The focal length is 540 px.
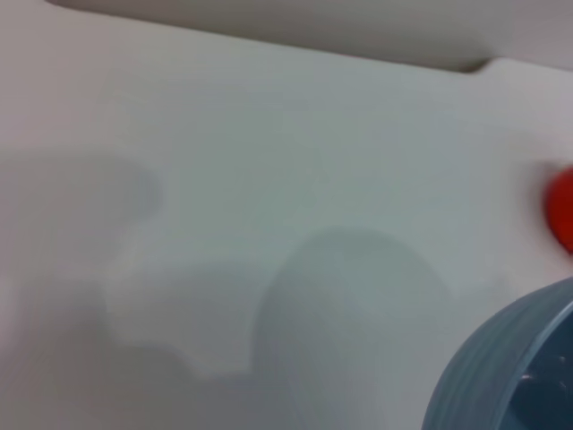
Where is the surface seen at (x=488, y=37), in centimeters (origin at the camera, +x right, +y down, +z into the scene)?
(15.9, -13.8, 42.2)

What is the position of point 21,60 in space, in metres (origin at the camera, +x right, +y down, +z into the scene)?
(-0.121, -0.073, 0.256)

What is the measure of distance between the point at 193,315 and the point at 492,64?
0.339m

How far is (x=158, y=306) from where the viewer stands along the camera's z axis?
0.240m

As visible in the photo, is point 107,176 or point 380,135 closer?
point 107,176

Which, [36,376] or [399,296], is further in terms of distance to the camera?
[399,296]

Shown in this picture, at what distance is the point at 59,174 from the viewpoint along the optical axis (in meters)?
0.243

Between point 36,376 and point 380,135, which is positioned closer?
point 36,376

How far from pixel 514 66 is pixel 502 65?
0.015 meters

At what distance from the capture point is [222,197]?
0.278 m

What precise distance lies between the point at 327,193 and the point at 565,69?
319 millimetres

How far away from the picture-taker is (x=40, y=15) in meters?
0.271

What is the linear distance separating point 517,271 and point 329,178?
147mm

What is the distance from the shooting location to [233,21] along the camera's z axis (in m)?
0.349

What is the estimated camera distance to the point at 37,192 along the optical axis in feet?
0.773

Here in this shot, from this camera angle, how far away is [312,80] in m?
0.342

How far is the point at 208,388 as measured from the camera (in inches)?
9.33
